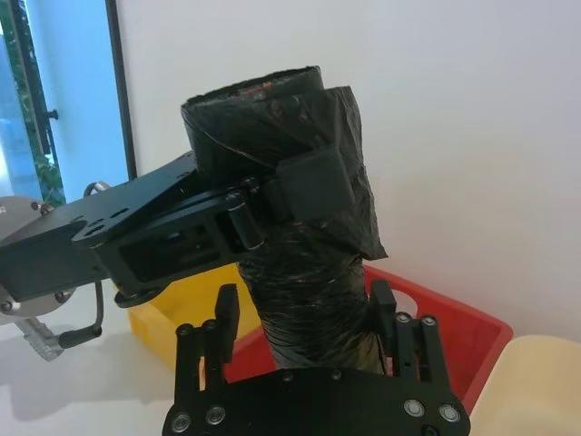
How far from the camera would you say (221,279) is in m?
0.494

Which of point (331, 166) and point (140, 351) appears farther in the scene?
point (140, 351)

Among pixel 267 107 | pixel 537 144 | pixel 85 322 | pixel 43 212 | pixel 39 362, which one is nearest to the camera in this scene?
pixel 267 107

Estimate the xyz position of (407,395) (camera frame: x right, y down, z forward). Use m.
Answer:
(0.034, 0.052, 0.104)

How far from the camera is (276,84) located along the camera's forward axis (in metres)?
0.100

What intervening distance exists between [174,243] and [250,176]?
0.096 ft

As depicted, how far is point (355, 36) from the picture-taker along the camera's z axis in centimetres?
41.9

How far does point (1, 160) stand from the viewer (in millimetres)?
1800

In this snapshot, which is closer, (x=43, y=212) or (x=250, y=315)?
(x=43, y=212)

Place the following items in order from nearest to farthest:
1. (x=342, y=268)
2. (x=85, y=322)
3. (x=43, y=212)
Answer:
(x=342, y=268)
(x=43, y=212)
(x=85, y=322)

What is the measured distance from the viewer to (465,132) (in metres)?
0.370

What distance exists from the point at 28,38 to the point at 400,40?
4.525ft

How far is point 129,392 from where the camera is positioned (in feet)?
1.104

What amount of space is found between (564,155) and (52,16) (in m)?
1.271

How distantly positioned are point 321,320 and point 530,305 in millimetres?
347

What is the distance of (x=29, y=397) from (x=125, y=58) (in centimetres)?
70.2

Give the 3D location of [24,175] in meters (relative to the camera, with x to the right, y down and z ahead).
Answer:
(-1.401, -0.223, 1.851)

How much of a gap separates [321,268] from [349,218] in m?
0.020

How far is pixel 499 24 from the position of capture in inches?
12.58

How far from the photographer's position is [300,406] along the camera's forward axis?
103mm

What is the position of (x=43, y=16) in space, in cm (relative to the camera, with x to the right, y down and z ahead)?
(-74.5, -60.3, 105.9)

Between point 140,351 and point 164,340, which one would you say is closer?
point 164,340

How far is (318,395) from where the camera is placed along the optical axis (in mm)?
106
